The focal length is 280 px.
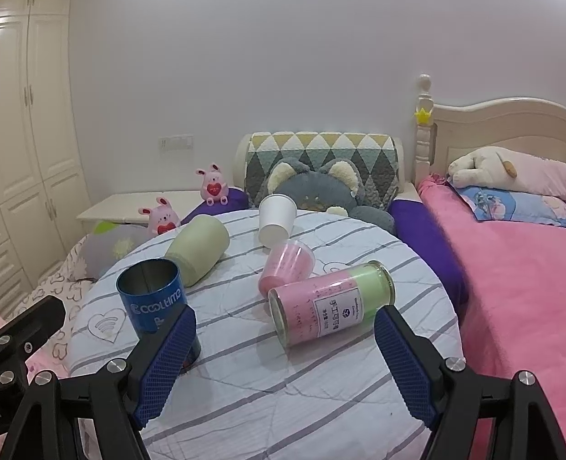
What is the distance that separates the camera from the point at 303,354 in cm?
27.8

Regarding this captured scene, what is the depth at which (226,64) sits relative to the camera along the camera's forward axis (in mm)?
1208

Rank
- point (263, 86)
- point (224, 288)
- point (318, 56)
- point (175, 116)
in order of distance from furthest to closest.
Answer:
point (175, 116)
point (263, 86)
point (318, 56)
point (224, 288)

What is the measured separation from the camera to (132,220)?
1292 mm

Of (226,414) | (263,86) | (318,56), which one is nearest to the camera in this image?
(226,414)

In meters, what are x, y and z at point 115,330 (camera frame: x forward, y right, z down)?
(0.307, -0.223, 0.132)

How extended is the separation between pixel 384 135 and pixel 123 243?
128.3 cm

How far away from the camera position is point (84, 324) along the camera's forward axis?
311mm

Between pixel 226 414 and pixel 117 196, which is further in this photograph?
pixel 117 196

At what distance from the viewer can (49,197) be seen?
1436 millimetres

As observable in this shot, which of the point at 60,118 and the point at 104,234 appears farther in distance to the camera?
the point at 60,118

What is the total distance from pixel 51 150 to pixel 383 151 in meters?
2.078

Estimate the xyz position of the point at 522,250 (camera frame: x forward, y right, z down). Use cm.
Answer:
(64.0, 75.1, 5.8)

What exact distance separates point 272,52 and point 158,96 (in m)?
0.697

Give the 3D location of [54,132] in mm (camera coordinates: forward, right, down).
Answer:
(1405, -1613, -700)

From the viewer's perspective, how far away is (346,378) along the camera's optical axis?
0.243 meters

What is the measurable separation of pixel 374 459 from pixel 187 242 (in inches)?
14.22

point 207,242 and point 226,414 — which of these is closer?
point 226,414

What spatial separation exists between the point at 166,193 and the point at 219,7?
1.123m

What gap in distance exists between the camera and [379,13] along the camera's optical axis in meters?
0.932

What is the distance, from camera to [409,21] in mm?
914

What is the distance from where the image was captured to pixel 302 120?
126.7cm

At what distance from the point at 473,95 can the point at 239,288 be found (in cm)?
135.2
